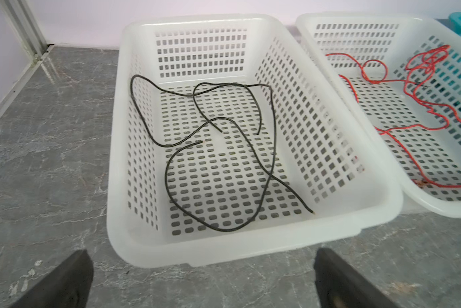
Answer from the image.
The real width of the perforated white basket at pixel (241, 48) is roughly 26.4 cm.
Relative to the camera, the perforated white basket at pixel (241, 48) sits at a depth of 42.2 cm.
